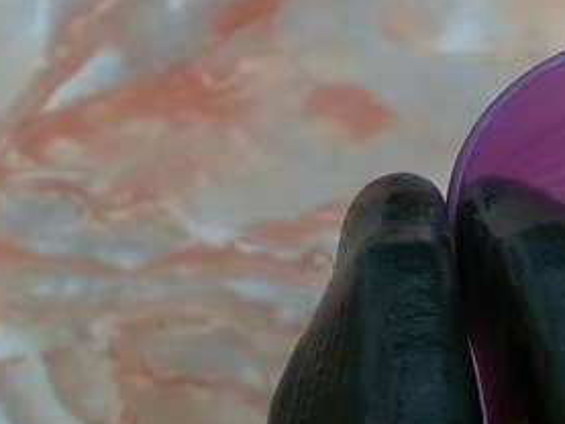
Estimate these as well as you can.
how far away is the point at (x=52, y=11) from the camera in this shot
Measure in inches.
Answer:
Around 10.6in.
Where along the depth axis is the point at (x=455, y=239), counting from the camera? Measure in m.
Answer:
Around 0.091m.
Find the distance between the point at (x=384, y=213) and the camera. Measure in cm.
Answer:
Around 8.7cm.
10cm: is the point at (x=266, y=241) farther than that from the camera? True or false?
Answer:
True.
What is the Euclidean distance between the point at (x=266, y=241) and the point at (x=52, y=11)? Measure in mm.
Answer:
Around 118mm.
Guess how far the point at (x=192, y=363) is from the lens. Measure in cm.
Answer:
Around 18.9cm.
